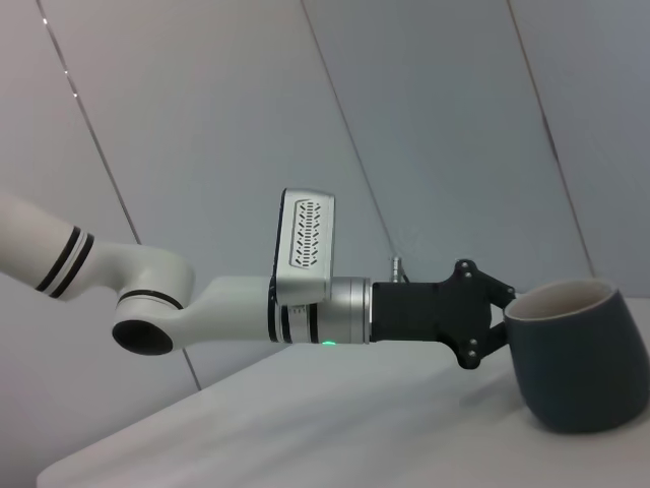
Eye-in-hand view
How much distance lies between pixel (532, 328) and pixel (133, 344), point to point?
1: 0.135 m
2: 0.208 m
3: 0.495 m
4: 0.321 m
4
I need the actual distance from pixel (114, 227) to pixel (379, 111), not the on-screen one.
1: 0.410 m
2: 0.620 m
1
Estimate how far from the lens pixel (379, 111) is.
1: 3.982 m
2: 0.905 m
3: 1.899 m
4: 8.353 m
2
